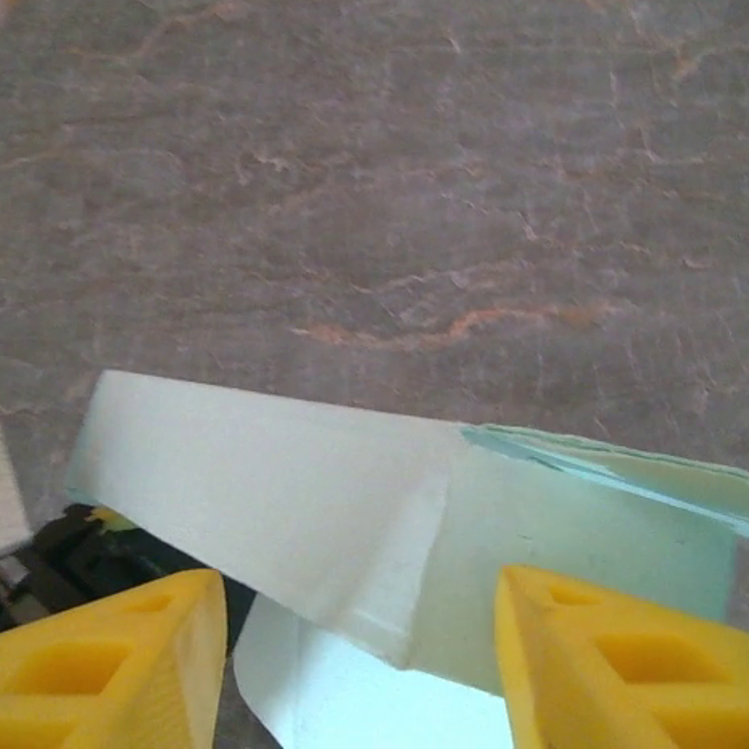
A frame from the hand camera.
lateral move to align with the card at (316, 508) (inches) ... 0.3 left
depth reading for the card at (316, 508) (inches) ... 4.7
